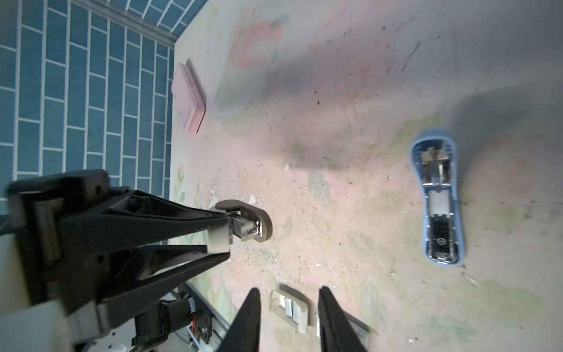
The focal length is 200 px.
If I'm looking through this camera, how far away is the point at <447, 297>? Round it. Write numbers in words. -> Seventeen centimetres.
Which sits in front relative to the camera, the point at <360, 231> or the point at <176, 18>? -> The point at <360, 231>.
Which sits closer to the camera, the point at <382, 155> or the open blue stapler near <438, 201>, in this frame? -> The open blue stapler near <438, 201>.
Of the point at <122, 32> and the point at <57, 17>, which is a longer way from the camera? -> The point at <122, 32>.
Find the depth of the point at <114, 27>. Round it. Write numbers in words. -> Sixty-one centimetres.
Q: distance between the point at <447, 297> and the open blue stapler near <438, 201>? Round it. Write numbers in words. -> Eight centimetres.
